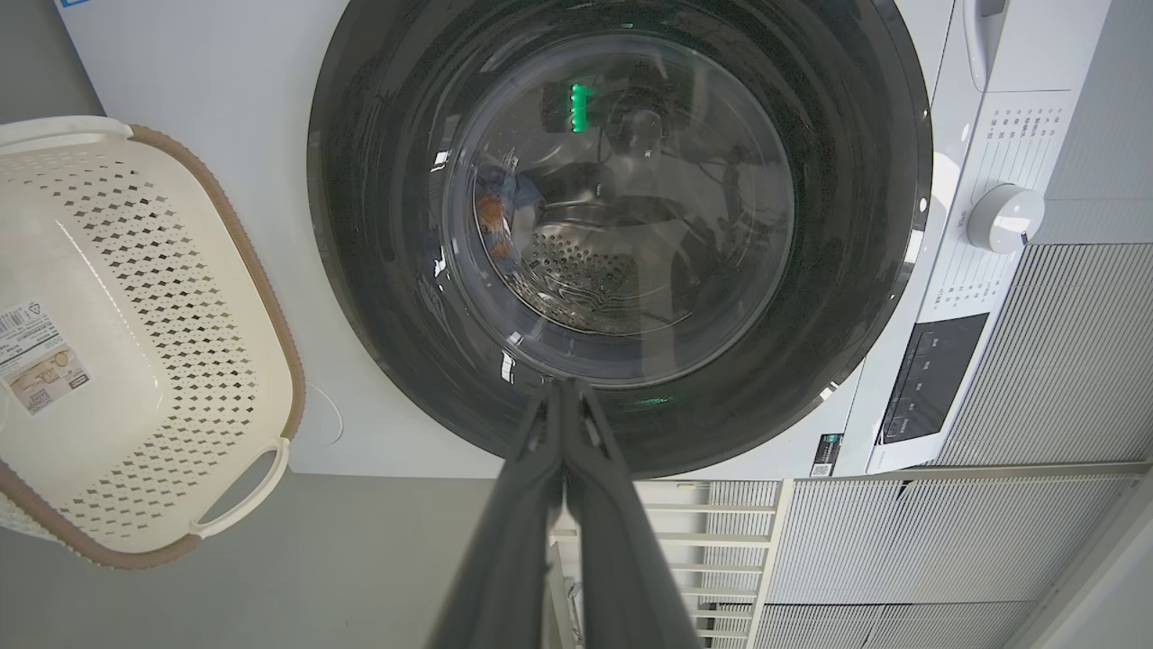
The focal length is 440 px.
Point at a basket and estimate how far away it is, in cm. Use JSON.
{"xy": [135, 361], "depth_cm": 40.2}
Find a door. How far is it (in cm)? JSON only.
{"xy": [377, 269], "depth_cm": 36.0}
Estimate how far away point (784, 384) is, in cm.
36.8
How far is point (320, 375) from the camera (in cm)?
47.6
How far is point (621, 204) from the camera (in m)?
0.378
